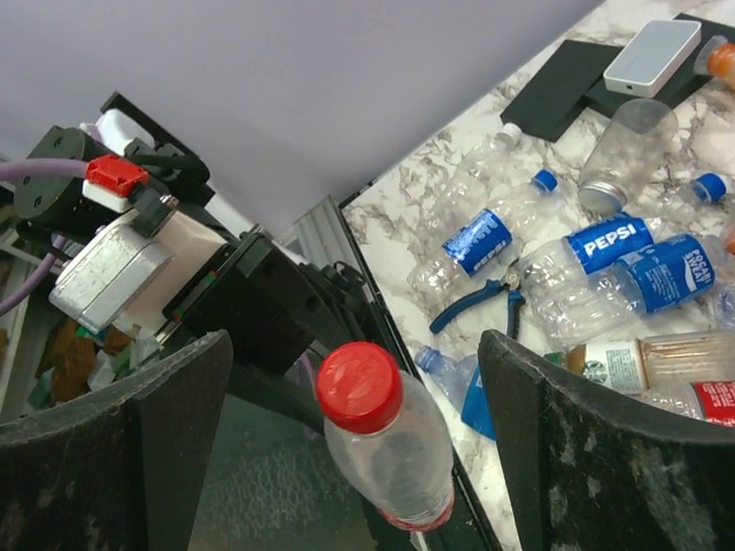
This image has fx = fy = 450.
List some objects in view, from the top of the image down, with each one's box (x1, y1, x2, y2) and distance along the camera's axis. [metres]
black flat panel: [585, 14, 735, 117]; 0.551 m
white rectangular box: [603, 21, 702, 98]; 0.566 m
black flat panel: [501, 40, 620, 142]; 0.654 m
clear plastic bottle: [578, 99, 679, 216]; 0.523 m
clear plastic bottle: [418, 123, 521, 250]; 0.687 m
clear plastic bottle: [407, 170, 557, 305]; 0.619 m
clear plastic bottle: [517, 172, 730, 295]; 0.493 m
clear plastic bottle: [527, 234, 734, 349]; 0.435 m
blue pliers: [430, 259, 526, 340]; 0.568 m
clear plastic bottle: [549, 331, 735, 395]; 0.418 m
clear plastic bottle: [316, 342, 454, 531]; 0.176 m
clear bottle red cap: [316, 342, 403, 434]; 0.162 m
clear plastic bottle: [415, 347, 478, 412]; 0.543 m
clear plastic bottle: [640, 381, 735, 426]; 0.356 m

